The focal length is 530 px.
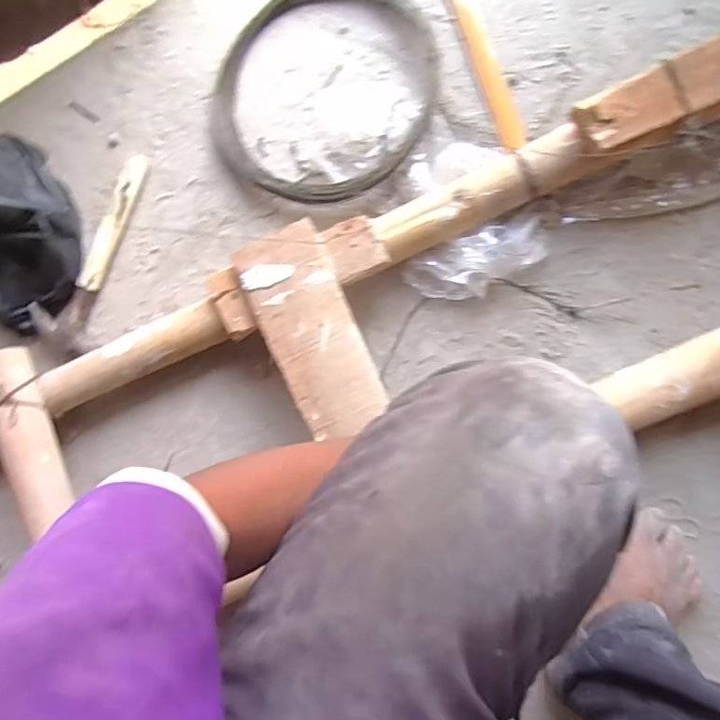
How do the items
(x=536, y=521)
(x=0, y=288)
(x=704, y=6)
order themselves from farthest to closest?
(x=0, y=288)
(x=704, y=6)
(x=536, y=521)

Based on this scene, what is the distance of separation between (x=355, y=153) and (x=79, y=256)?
0.385m

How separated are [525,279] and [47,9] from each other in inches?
28.13

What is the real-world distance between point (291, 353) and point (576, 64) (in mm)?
474

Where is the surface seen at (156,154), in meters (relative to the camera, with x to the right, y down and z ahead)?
(-0.269, -0.271, 0.691)

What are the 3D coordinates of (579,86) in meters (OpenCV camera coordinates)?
(0.256, -0.320, 0.618)

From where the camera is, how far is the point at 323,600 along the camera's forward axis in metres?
0.312

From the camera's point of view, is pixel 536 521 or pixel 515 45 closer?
pixel 536 521

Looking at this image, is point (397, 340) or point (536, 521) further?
point (397, 340)

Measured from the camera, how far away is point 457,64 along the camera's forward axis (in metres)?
0.640

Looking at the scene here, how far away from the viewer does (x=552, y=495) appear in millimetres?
274

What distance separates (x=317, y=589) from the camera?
31.8 centimetres

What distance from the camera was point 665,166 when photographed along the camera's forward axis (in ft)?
1.972

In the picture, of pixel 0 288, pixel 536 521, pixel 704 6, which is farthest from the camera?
pixel 0 288

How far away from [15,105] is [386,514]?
2.520ft

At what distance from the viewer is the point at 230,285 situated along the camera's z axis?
61.5 cm

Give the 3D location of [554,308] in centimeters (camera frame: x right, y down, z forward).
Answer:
(23.5, -6.3, 64.5)

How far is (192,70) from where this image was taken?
680 mm

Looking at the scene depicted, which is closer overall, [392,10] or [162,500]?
[162,500]

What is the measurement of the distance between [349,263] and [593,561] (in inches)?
15.53

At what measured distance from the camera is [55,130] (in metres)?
0.706

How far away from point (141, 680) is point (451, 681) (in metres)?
0.163

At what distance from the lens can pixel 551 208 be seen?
24.15 inches
